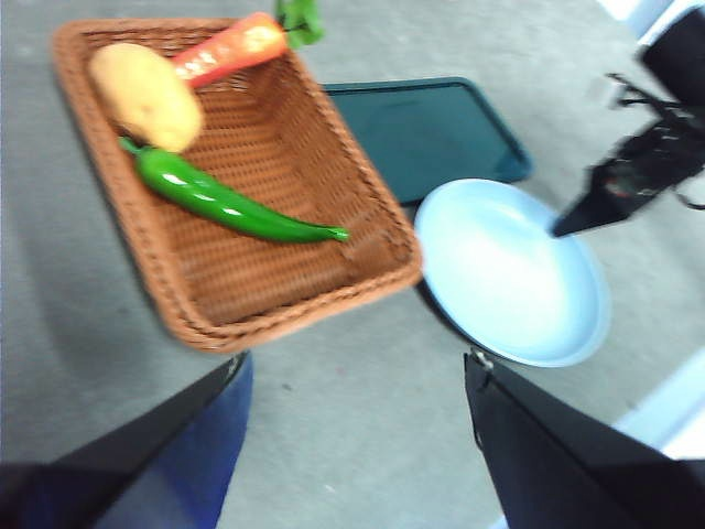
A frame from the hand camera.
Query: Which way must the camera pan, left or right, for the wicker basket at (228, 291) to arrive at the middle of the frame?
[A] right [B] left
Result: B
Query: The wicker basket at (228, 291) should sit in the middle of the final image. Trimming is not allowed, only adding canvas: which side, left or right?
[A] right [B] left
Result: B
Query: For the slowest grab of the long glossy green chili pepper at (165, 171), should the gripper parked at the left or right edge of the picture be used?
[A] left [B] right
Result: B
